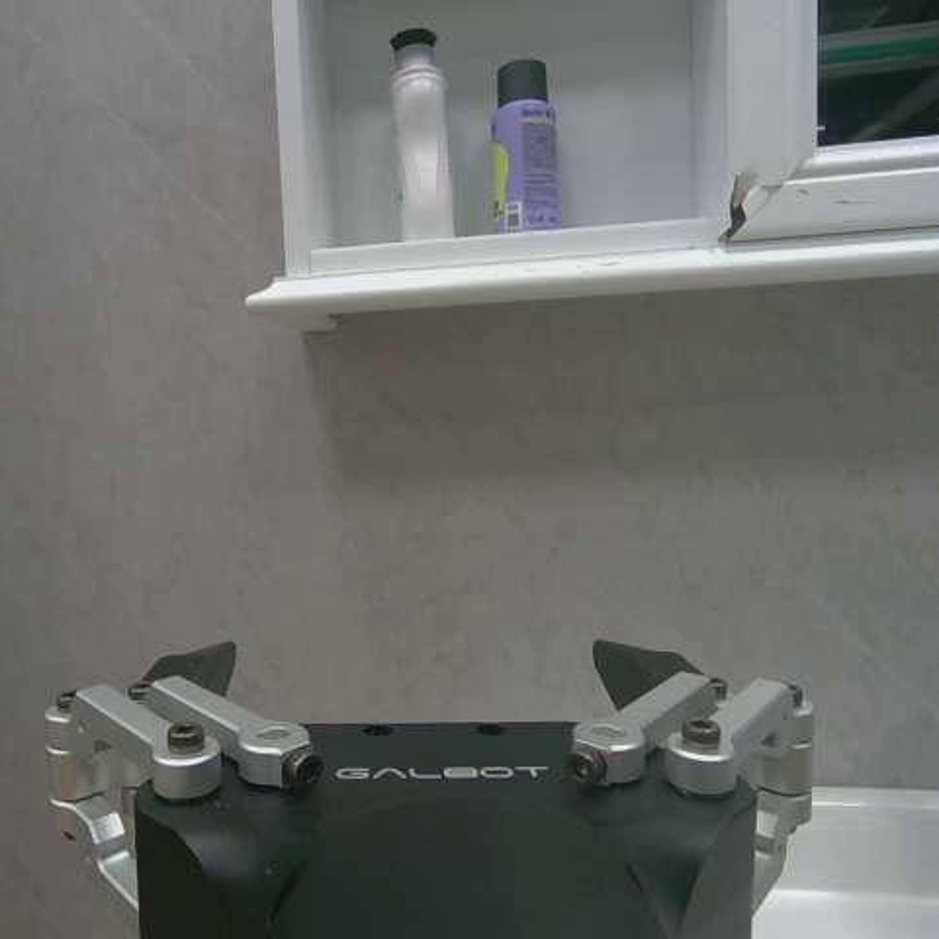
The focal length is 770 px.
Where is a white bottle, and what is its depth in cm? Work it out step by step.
Location: (419, 89)
Opposite edges: (398, 136), (447, 132)
Span in pixels = √((447 − 398)² + (136 − 132)²) = 49 px
Physical span ≈ 3.2 cm
Depth = focal length × physical span ÷ span in pixels = 770 × 3.2 ÷ 49 = 50.3 cm
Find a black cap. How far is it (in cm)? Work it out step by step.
Location: (519, 79)
Opposite edges: (498, 85), (547, 78)
Span in pixels = √((547 − 498)² + (85 − 78)²) = 49 px
Physical span ≈ 3.1 cm
Depth = focal length × physical span ÷ span in pixels = 770 × 3.1 ÷ 49 = 48.7 cm
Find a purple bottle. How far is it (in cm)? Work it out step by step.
Location: (523, 126)
Opposite edges: (493, 147), (555, 145)
Span in pixels = √((555 − 493)² + (147 − 145)²) = 62 px
Physical span ≈ 4.0 cm
Depth = focal length × physical span ÷ span in pixels = 770 × 4.0 ÷ 62 = 49.7 cm
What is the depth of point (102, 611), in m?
0.642
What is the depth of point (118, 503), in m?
0.631
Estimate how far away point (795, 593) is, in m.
0.549
